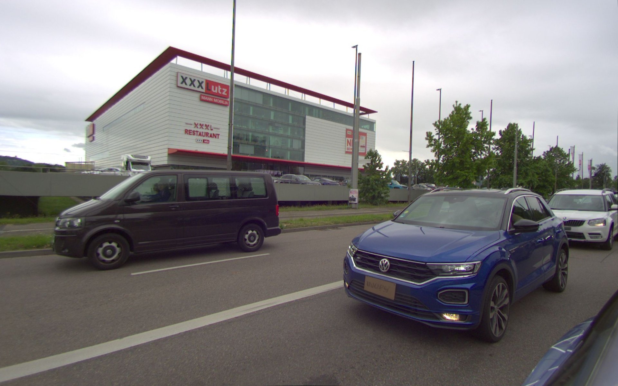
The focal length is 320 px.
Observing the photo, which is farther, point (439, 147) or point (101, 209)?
point (439, 147)

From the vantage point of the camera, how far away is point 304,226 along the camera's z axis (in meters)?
12.0

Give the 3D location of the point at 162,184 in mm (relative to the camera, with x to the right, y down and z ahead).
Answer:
(-3150, -107, 7047)

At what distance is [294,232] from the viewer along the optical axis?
437 inches

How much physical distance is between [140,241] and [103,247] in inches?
24.7

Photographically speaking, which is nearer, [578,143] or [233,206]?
[233,206]

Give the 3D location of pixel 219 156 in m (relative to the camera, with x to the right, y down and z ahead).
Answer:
(-19.53, -7.21, 72.80)

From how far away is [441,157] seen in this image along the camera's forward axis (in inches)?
1340

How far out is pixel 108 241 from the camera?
6.13 m

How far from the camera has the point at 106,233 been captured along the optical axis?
20.0ft

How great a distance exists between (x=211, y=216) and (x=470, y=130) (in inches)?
1263

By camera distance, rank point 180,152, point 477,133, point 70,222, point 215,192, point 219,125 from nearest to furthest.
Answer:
point 70,222 < point 215,192 < point 477,133 < point 180,152 < point 219,125

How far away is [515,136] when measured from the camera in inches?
1705

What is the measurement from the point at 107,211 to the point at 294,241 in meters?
4.89

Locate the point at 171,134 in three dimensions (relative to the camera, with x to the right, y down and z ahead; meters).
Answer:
(-29.06, -11.48, 69.53)

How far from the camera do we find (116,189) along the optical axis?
296 inches

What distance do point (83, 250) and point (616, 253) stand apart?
11.9 meters

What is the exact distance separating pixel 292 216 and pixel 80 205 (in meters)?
9.59

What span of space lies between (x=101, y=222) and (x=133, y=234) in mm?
589

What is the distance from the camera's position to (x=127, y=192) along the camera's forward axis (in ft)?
20.7

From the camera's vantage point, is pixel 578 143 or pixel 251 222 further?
pixel 578 143

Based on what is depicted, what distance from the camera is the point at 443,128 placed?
3372 centimetres

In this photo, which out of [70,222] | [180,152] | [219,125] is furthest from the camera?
[219,125]
